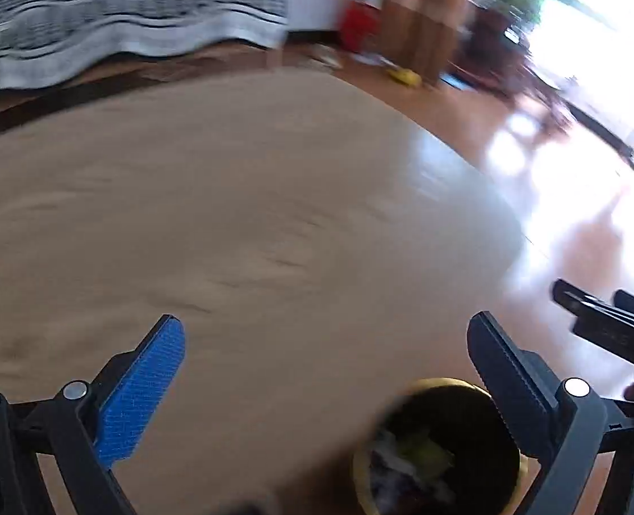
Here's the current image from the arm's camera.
What depth would a depth sensor at the camera report for the round wooden table at 150,220? In centimeters, please. Tell me briefly. Answer: 28.6 centimeters, roughly.
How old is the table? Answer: Can't tell from the photo.
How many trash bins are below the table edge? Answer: There is one trash bin.
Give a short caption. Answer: Gripper over a table and trash bin
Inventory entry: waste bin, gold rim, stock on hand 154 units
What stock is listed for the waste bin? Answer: The listed stock is 154 units.
